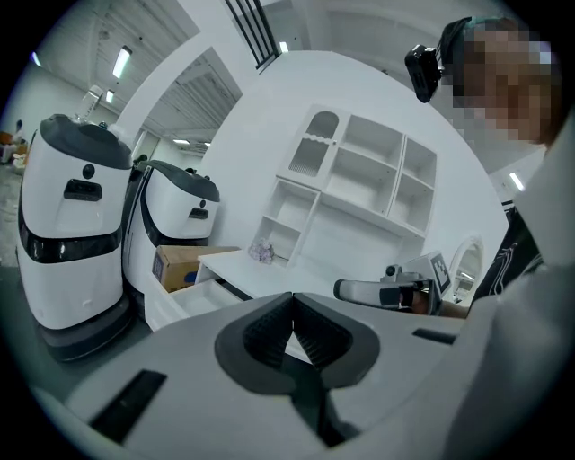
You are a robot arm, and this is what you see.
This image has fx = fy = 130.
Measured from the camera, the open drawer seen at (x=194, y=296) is 46.2 centimeters away.
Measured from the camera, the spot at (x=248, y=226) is 110.9 centimeters away.
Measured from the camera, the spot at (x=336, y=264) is 92.7 centimeters away.
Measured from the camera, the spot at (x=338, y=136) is 73.6 centimeters away.
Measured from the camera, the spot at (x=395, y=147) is 76.1 centimeters away.
